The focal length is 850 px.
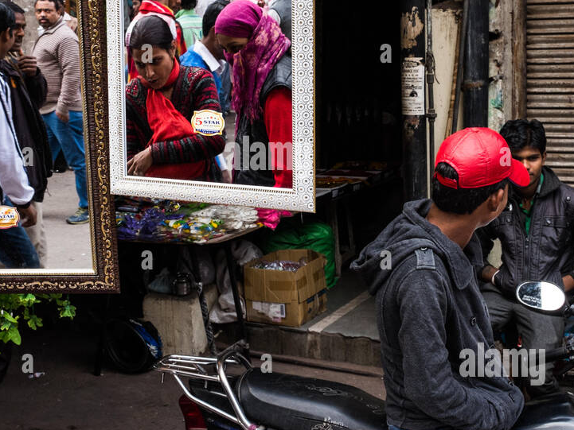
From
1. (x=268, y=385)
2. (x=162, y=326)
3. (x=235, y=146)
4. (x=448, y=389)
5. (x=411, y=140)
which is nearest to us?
(x=448, y=389)

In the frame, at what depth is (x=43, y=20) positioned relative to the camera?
4448mm

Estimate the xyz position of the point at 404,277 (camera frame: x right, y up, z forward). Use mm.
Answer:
(382, -205, 2795)

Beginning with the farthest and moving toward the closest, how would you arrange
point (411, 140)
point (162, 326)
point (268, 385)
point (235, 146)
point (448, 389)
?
1. point (162, 326)
2. point (411, 140)
3. point (235, 146)
4. point (268, 385)
5. point (448, 389)

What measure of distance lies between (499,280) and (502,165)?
2.07m

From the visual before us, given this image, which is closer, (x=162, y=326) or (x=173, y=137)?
(x=173, y=137)

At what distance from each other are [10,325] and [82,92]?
1.67m

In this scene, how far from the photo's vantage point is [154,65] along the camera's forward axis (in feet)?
14.5

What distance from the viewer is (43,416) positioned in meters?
5.58

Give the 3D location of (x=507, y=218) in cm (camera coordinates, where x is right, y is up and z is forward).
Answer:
(124, -2, 480)

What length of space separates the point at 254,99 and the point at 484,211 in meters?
1.68

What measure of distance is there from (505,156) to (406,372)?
0.81 metres

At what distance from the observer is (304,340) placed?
6.42 metres

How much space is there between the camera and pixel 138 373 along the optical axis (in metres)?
6.27

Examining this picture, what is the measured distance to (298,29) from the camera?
3.74 m

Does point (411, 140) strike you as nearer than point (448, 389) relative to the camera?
No

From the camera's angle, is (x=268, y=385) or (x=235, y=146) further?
(x=235, y=146)

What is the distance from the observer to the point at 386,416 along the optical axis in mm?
3076

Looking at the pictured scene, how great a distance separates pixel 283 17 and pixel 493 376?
1.90m

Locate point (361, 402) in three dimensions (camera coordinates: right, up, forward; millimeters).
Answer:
(278, -706, 3220)

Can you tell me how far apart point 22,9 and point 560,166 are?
146 inches

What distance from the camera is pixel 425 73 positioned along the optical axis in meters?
5.01

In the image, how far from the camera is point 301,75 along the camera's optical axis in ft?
12.4
